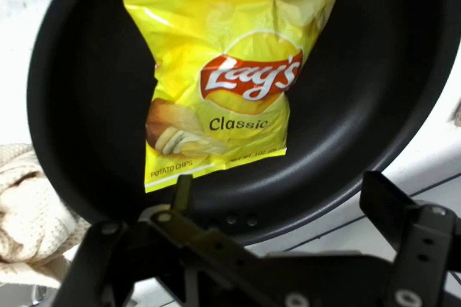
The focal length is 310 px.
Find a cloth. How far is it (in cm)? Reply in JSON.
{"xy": [12, 227], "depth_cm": 21.7}
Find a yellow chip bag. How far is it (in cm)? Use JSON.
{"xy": [230, 46], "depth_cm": 16.7}
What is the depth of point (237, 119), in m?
0.206
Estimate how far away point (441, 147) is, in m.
0.395
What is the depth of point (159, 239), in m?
0.107
